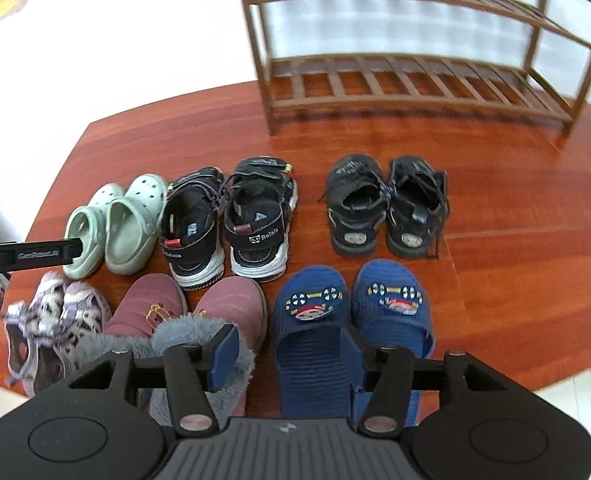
> Note to self: check how much farther pixel (417, 127) is from the camera than pixel (332, 353).
22.6 centimeters
> Is pixel (397, 454) more than 9 centimeters from where the picture was taken? Yes or no?
no
> does pixel (309, 120) sit further than 35 centimeters away from the lens
Yes or no?
yes
> depth from camera for pixel (541, 296)
31.4 centimeters
> Of pixel (452, 126) and pixel (100, 330), which one is farther from the camera?
pixel (452, 126)
> Compute the norm of the vector from pixel (397, 454) to pixel (100, 330).
39.0 centimeters
